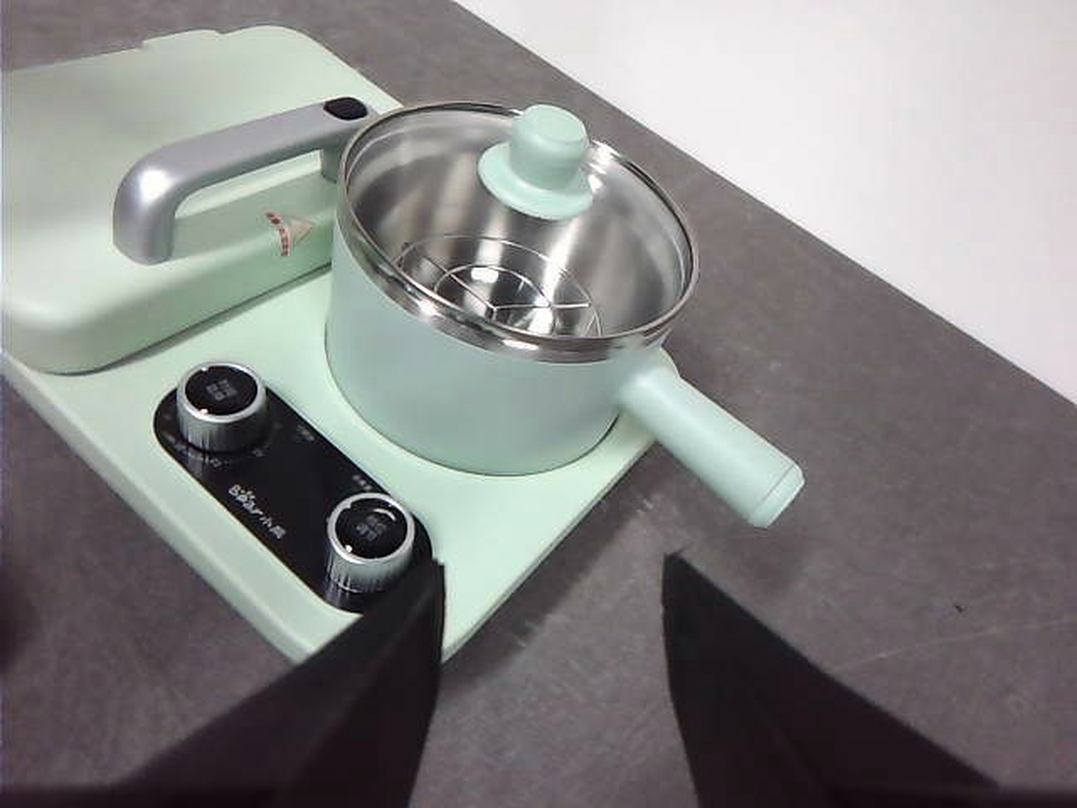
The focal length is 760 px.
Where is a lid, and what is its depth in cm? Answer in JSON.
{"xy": [541, 187], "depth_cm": 30.4}
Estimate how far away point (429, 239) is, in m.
0.372
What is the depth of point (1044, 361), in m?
0.638
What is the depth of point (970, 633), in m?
0.439
